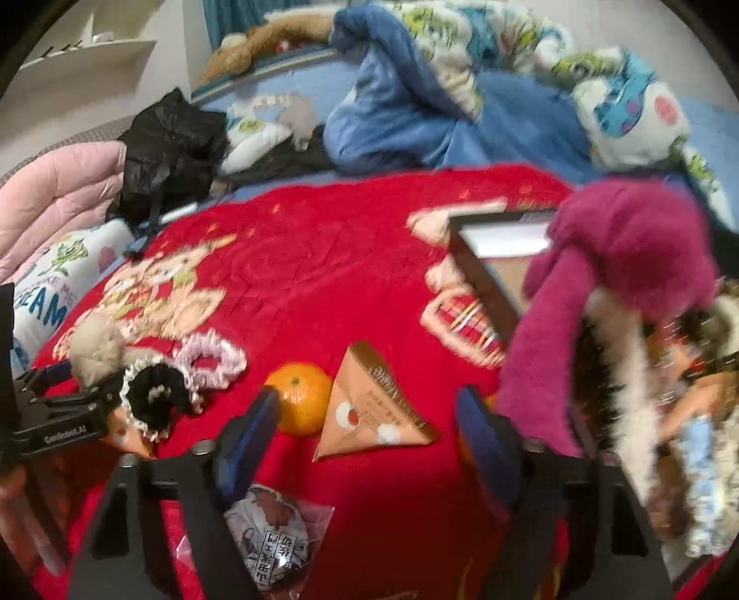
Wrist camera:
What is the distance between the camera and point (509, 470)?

Estimated at 6.3 centimeters.

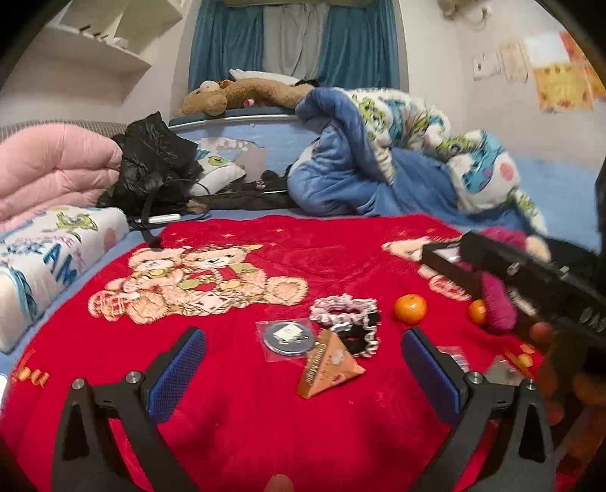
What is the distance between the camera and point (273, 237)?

Estimated at 56.0 centimeters.

